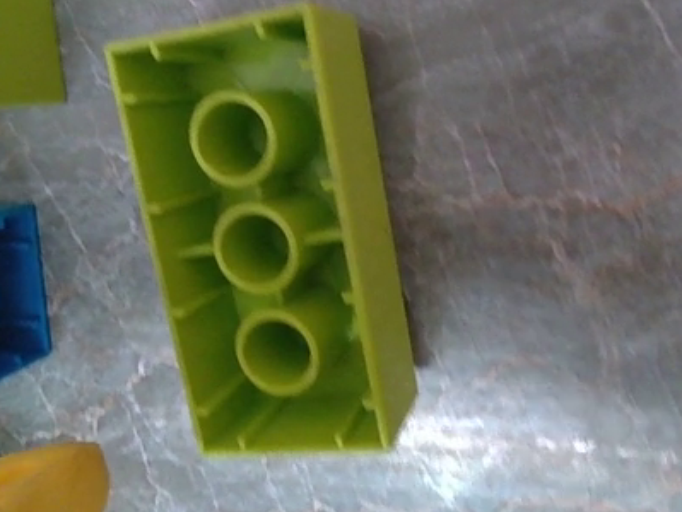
How far back from the lens is the upturned lime green brick @ column 265, row 232? A rough figure will do. 10 cm
How far back from the lens is the spot at pixel column 246, row 342? A rough figure will do. 10 cm
How far back from the lens is the spot at pixel column 570, row 111? A rough figure will do. 10 cm
How far back from the lens is the spot at pixel column 636, row 386? A rough figure will do. 11 cm
